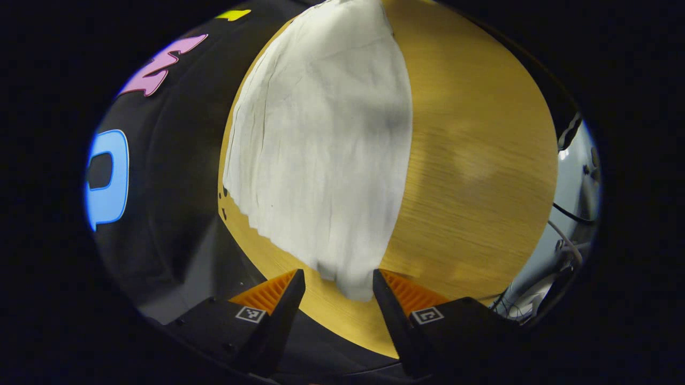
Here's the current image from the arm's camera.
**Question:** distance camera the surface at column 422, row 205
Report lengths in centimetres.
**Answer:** 10.6 centimetres or so.

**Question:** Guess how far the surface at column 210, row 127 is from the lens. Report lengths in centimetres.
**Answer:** The surface at column 210, row 127 sits about 40.7 centimetres away.

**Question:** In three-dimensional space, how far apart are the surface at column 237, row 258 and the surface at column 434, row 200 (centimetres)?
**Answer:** It comes to 71.5 centimetres.

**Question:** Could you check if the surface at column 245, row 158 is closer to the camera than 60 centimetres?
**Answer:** Yes.

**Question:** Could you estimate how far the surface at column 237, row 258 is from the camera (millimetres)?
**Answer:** Its depth is about 552 millimetres.

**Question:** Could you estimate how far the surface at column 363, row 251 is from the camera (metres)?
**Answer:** Roughly 0.134 metres from the viewpoint.

